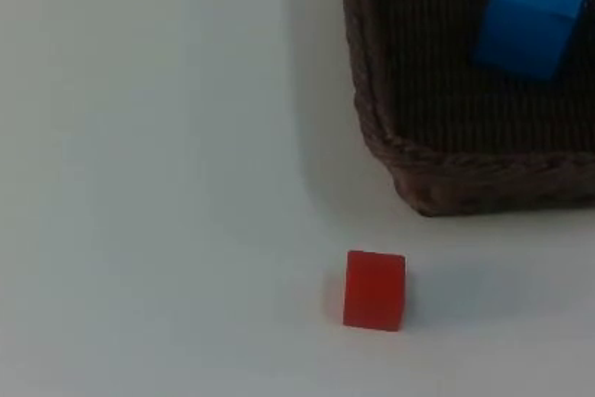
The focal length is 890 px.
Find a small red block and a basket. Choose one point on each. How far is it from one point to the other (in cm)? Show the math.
Small red block: at (375, 277), depth ≈ 44.7 cm
Basket: at (472, 139), depth ≈ 52.8 cm
Offset across the image ≈ 10.7 cm
Depth offset = 52.8 - 44.7 = 8.1 cm
Distance = √(offset across the image² + depth offset²) = √(10.7² + 8.1²) = 13.4 cm
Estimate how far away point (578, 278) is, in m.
0.474
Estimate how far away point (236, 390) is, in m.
0.443
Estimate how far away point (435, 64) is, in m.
0.571
